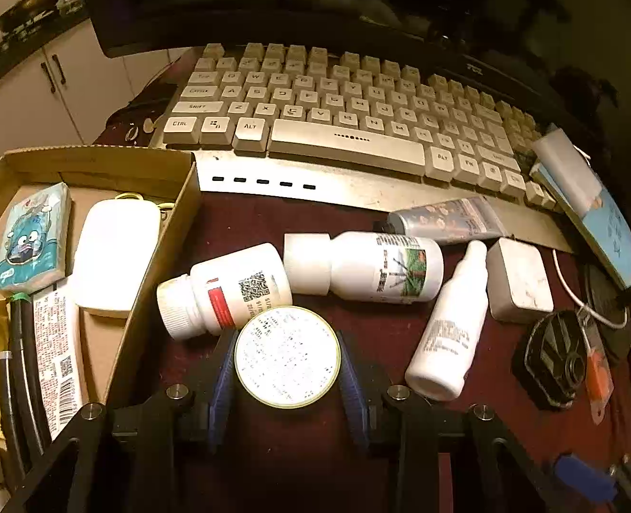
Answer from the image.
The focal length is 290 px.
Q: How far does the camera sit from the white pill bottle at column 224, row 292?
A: 11 cm, roughly.
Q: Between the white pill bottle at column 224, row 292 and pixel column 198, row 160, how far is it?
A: I get 11 cm.
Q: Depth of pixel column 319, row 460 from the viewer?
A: About 11 cm.
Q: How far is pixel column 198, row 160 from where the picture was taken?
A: Looks like 18 cm.
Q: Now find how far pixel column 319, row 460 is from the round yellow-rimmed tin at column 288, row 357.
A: Straight line: 6 cm.
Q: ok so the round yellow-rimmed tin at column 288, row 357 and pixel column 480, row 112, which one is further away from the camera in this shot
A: My answer is pixel column 480, row 112.
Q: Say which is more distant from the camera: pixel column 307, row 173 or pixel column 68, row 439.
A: Pixel column 307, row 173 is deeper.
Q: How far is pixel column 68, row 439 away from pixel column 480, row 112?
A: It comes to 33 cm.
